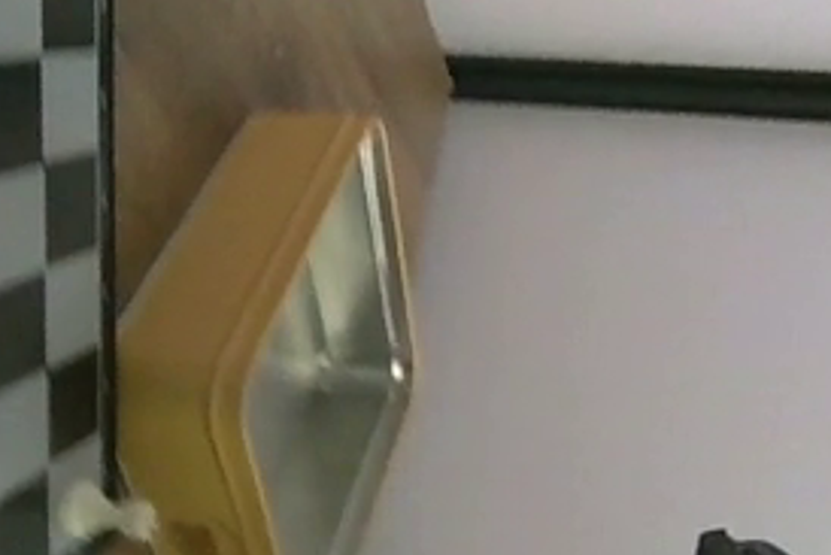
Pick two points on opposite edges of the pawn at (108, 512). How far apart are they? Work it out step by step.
Actual size ≈ 3.1 cm
Endpoints: (59, 512), (156, 512)
Size in pixels = 156 − 59 = 97 px
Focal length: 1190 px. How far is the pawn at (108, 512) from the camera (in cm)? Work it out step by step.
Depth = focal length × actual size / size in pixels = 1190 × 3.1 / 97 = 38.0 cm
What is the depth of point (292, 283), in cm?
44.5
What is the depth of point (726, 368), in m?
0.79
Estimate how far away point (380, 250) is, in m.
0.59
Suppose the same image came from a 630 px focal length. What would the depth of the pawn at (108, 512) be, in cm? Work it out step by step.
Depth = focal length × actual size / size in pixels = 630 × 3.1 / 97 = 20.1 cm
